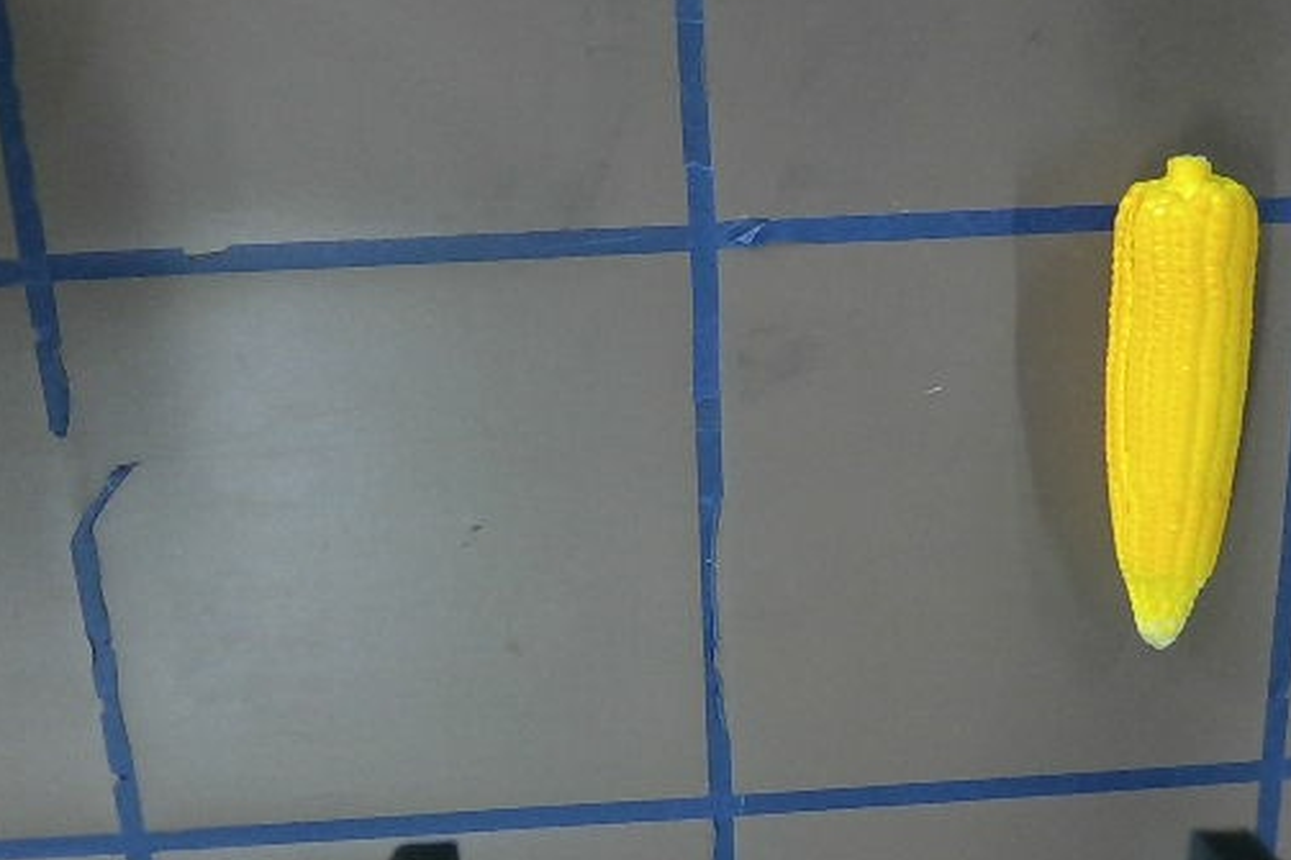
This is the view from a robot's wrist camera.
longest dimension the corn
[cm] Answer: roughly 18.8 cm
the corn broader than 9.3 cm Answer: no
